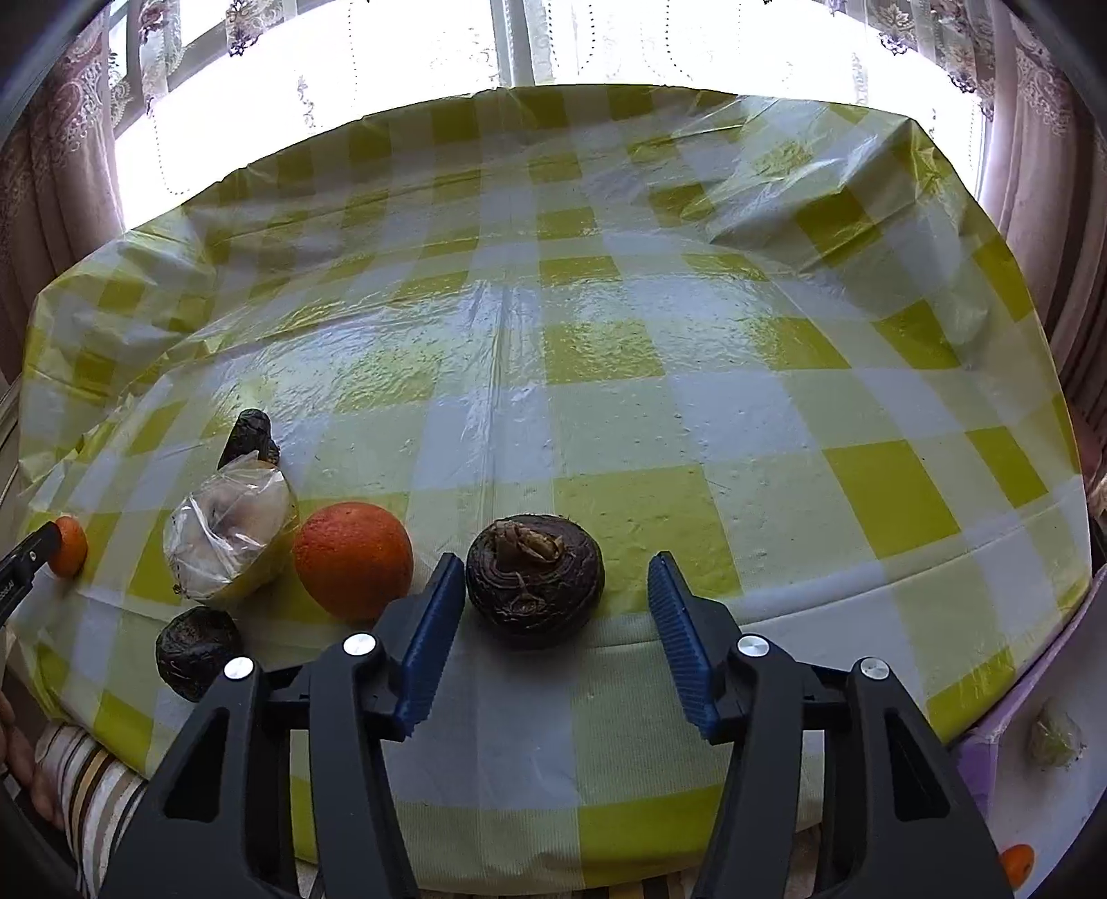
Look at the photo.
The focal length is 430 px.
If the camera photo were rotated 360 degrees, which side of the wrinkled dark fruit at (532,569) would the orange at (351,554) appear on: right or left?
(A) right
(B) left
B
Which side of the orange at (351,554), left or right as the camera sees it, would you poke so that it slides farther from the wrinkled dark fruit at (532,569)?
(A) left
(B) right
B
